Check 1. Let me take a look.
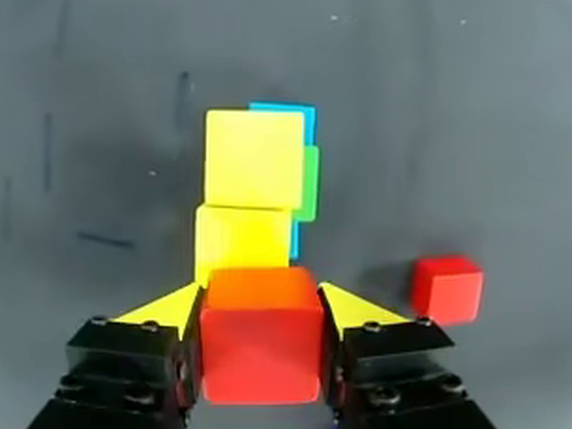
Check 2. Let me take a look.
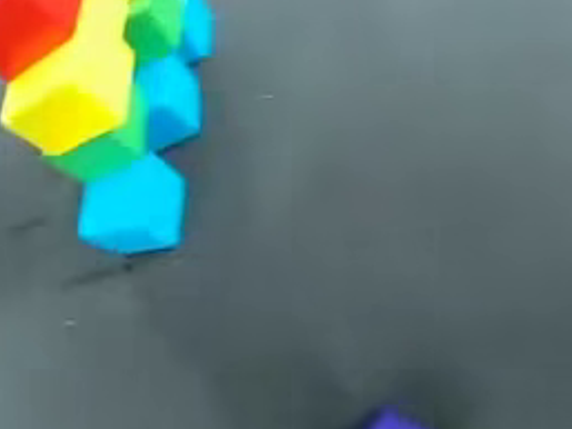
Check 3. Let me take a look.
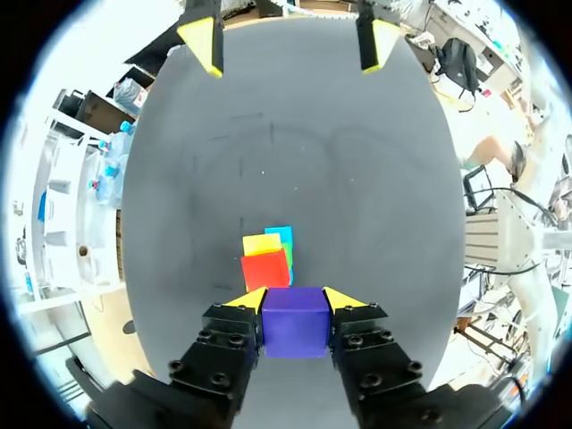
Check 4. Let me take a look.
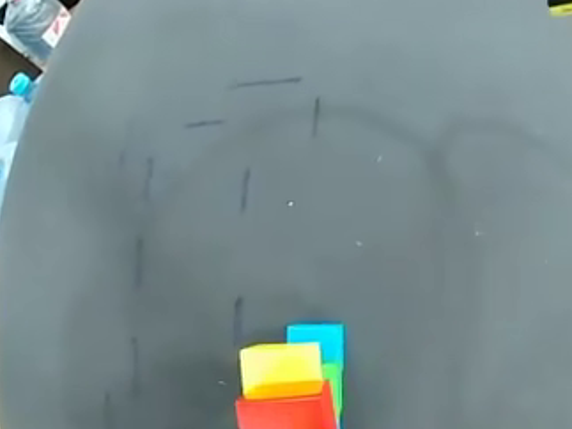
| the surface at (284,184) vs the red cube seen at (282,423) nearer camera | red cube seen at (282,423) |
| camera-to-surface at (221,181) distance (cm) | 27.0 |
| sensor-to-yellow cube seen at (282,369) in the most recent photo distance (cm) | 14.3 |
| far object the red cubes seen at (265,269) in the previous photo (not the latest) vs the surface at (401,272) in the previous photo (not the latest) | surface at (401,272) in the previous photo (not the latest) |
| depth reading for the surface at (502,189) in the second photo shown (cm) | 16.3 |
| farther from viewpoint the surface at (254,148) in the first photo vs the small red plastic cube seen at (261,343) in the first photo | surface at (254,148) in the first photo |
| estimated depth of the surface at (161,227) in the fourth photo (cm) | 27.1 |
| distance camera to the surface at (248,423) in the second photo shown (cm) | 16.4 |
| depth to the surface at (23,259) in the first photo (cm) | 22.1 |
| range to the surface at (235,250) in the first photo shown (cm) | 12.8 |
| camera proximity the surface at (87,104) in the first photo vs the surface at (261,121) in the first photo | surface at (261,121) in the first photo |
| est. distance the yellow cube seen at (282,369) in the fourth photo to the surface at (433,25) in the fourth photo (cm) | 29.1 |
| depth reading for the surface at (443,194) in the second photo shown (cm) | 16.8 |
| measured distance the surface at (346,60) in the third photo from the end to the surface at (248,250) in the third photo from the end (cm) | 9.0 |
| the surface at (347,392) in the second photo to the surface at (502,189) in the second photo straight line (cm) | 9.4 |
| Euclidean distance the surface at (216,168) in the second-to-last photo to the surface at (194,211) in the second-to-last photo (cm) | 7.6 |
